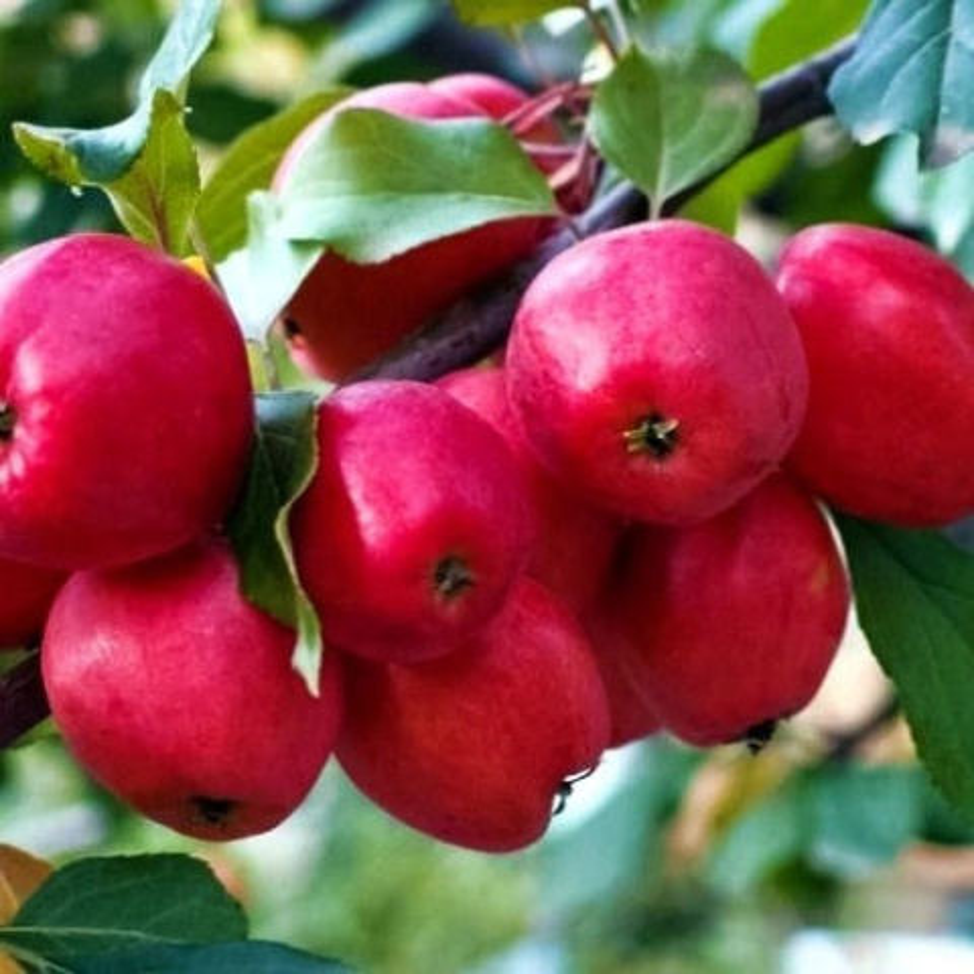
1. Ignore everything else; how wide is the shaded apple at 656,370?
0.043m
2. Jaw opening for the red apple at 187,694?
0.045m
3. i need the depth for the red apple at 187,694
0.479m
